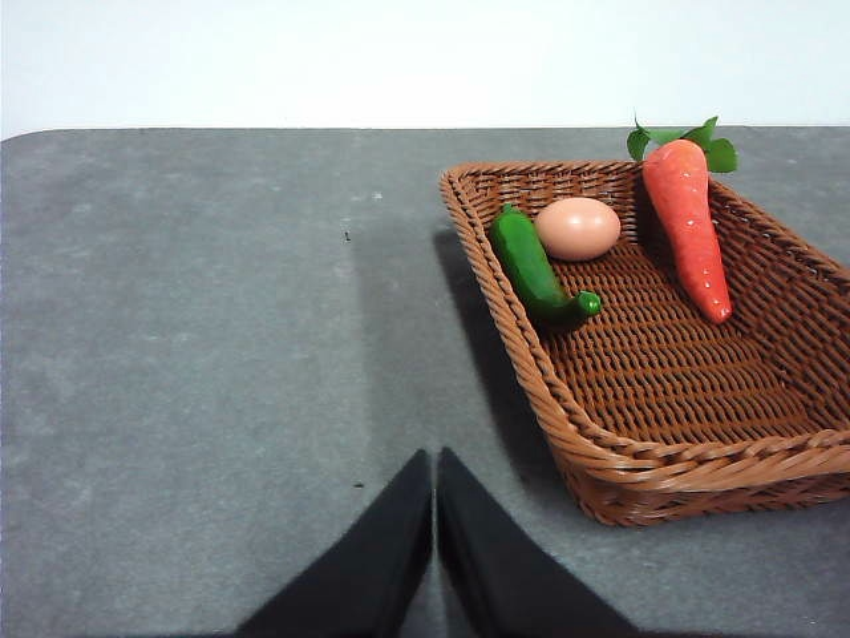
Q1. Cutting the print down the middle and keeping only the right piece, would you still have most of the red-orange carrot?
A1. Yes

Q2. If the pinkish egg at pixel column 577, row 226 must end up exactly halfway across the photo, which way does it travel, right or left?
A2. Left

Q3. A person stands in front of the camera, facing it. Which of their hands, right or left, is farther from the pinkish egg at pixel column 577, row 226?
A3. Right

